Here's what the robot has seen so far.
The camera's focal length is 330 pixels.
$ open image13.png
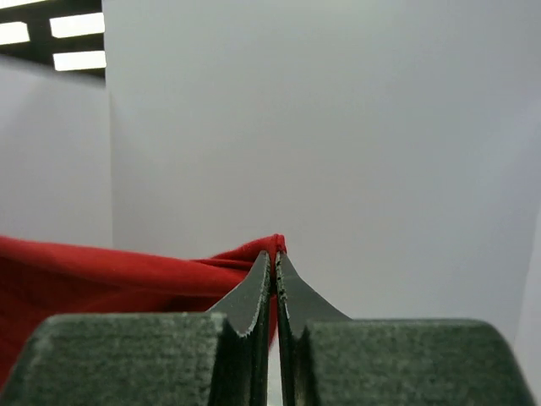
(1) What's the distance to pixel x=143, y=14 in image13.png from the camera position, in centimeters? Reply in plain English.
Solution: Pixel x=143, y=14 in image13.png is at a depth of 103.6 cm.
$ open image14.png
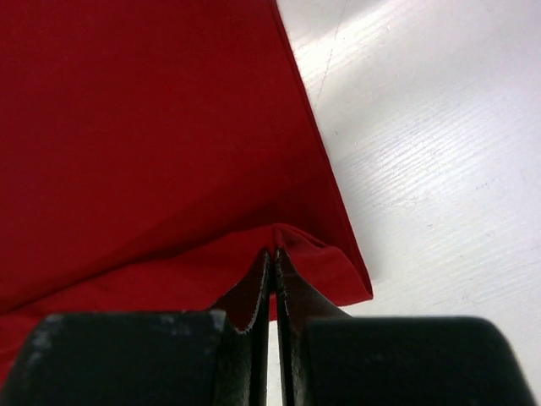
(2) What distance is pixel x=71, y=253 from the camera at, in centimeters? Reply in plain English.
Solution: In camera coordinates, pixel x=71, y=253 has a depth of 26.7 cm.
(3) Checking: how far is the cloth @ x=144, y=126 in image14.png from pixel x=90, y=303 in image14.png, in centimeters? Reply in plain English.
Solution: The distance of the cloth @ x=144, y=126 in image14.png from pixel x=90, y=303 in image14.png is about 15.9 cm.
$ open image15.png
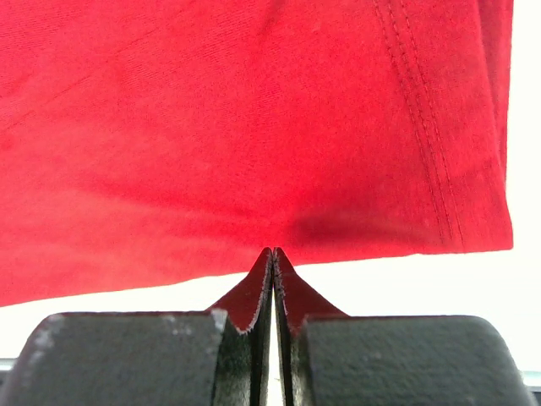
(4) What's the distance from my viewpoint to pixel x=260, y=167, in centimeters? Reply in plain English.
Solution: The photo places pixel x=260, y=167 at a depth of 14.6 cm.
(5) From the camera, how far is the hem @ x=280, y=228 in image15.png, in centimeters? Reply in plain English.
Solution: As far as I can tell, the hem @ x=280, y=228 in image15.png is 16.2 cm from the camera.
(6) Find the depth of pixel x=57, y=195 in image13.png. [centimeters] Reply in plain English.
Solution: As far as I can tell, pixel x=57, y=195 in image13.png is 98.6 cm from the camera.
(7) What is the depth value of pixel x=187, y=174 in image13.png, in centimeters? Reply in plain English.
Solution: As far as I can tell, pixel x=187, y=174 in image13.png is 102.0 cm from the camera.
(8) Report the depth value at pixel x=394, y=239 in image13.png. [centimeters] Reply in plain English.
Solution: Along the camera's viewing axis, pixel x=394, y=239 in image13.png is 80.4 cm out.
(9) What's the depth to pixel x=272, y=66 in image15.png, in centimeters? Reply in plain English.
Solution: Measured from the camera, pixel x=272, y=66 in image15.png is 11.9 cm away.
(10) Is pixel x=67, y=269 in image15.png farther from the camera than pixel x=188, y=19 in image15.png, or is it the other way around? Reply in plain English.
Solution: Of pixel x=67, y=269 in image15.png and pixel x=188, y=19 in image15.png, the one farther from the camera is pixel x=67, y=269 in image15.png.
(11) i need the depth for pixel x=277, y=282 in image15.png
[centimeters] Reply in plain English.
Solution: The camera sees pixel x=277, y=282 in image15.png at a depth of 10.3 cm.
